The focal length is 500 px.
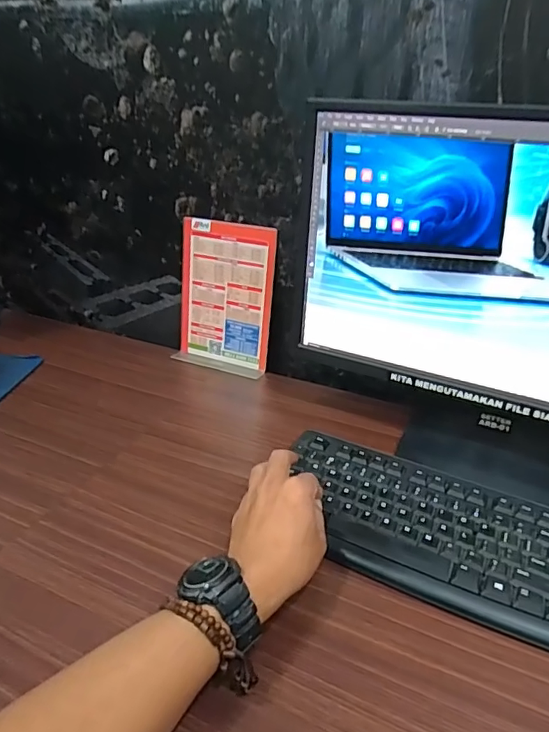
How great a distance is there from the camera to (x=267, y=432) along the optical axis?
62.7 centimetres

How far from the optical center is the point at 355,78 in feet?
1.895

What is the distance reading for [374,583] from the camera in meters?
0.427

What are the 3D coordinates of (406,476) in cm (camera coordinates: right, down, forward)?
(13.7, 11.5, 52.0)

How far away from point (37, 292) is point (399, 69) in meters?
0.743

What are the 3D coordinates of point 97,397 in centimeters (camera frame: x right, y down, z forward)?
(-23.7, 4.2, 66.9)

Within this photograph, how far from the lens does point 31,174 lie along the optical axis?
2.762ft

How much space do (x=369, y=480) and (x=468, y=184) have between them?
304mm

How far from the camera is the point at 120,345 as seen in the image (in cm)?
85.4

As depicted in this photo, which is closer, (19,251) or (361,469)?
(361,469)

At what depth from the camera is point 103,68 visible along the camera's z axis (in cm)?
70.5

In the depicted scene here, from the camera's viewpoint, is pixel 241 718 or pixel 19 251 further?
pixel 19 251

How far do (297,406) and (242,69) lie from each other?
0.436 meters

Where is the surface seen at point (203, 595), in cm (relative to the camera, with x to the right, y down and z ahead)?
(-4.7, 15.2, 33.2)

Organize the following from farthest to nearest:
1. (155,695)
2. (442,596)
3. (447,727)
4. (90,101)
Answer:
(90,101) > (442,596) > (447,727) > (155,695)

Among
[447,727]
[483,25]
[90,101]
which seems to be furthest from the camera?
[90,101]

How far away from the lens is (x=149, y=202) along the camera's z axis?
761 millimetres

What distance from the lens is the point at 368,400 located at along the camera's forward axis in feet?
2.373

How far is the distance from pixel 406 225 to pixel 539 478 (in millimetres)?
308

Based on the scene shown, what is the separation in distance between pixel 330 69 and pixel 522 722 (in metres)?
0.643

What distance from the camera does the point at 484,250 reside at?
0.492 meters

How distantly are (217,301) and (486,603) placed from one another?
20.68 inches

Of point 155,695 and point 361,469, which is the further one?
point 361,469
